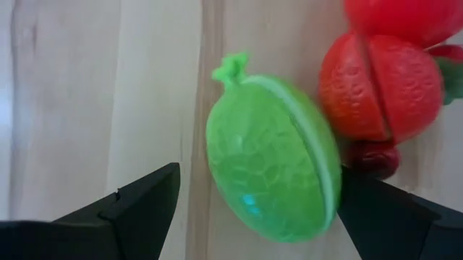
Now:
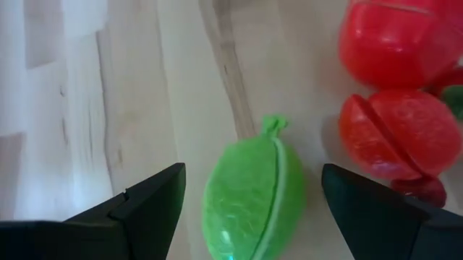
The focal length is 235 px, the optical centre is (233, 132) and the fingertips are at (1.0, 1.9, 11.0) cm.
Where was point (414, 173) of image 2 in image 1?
[385, 134]
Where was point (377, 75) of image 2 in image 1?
[377, 18]
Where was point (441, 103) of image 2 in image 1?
[436, 63]
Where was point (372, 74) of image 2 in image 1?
[370, 15]
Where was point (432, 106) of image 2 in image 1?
[429, 63]
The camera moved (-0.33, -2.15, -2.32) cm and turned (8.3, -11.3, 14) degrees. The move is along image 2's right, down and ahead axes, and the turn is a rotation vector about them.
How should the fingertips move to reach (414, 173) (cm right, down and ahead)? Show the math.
In image 1: (385, 134)
Lens distortion: small
With the camera's turn undone = (385, 134) rotated by (-8.3, 11.3, -14) degrees = (461, 122)
Parallax in y = 122 - 173 = -51 px
Pixels from centre = 122 - 132 = -10 px
Depth = (focal length * move down - pixels from centre * move ahead) / parallax = (235 * (-2.15) - (-10) * (-2.32)) / (-51) = (-505.25 - 23.2) / (-51) = -528.45 / (-51) = 10.4 cm
Right of the camera = (x - centre x) * depth / focal length = (414 - 233) * 10.4 / 235 = 8.0 cm
Down from the camera = (y - centre y) * depth / focal length = (173 - 132) * 10.4 / 235 = 1.8 cm
Offset = (right, down, depth) - fingertips = (8.0, 1.8, 10.4) - (1.0, 1.9, 11.0) = (7.0, -0.1, -0.6) cm
Is that point where the fingertips would close? no
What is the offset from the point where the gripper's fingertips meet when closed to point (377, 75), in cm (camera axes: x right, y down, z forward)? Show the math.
In image 1: (377, 18)
Lens distortion: small
With the camera's turn undone = (377, 18) rotated by (-8.3, 11.3, -14) degrees = (404, 7)
Parallax in y = 7 - 75 = -68 px
Pixels from centre = 7 - 132 = -125 px
Depth = (focal length * move down - pixels from centre * move ahead) / parallax = (235 * (-2.15) - (-125) * (-2.32)) / (-68) = (-505.25 - 290) / (-68) = -795.25 / (-68) = 11.7 cm
Right of the camera = (x - centre x) * depth / focal length = (377 - 233) * 11.7 / 235 = 7.2 cm
Down from the camera = (y - centre y) * depth / focal length = (75 - 132) * 11.7 / 235 = -2.8 cm
Offset = (right, down, depth) - fingertips = (7.2, -2.8, 11.7) - (1.0, 1.9, 11.0) = (6.2, -4.7, 0.7) cm
Is that point where the fingertips would close? no
